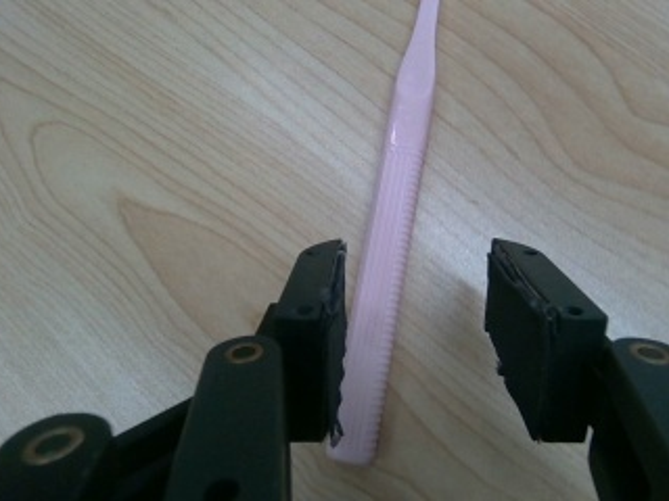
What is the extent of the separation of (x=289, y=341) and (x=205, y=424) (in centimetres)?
2.0

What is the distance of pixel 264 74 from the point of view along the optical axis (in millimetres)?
152

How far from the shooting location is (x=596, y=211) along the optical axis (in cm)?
12.5

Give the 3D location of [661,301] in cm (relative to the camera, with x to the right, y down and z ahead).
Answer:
(9.0, 1.4, 11.7)

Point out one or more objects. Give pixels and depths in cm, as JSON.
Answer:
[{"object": "handle", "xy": [396, 197], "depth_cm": 13.4}]

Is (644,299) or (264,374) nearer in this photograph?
(264,374)

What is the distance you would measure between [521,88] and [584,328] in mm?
97

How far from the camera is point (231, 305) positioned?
13.5 cm

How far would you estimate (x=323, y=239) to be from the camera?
136 mm

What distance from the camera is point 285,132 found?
0.145 m

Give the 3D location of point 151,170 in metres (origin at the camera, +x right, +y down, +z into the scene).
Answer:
(-0.057, -0.025, 0.149)

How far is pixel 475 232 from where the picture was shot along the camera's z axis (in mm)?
129

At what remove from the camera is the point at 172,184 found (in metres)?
0.147

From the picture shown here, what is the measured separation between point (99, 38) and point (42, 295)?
89 mm

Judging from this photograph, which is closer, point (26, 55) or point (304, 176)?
point (304, 176)

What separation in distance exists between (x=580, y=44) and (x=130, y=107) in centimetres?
14.7

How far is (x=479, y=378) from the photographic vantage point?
12.0 centimetres

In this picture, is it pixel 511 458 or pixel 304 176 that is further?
pixel 304 176
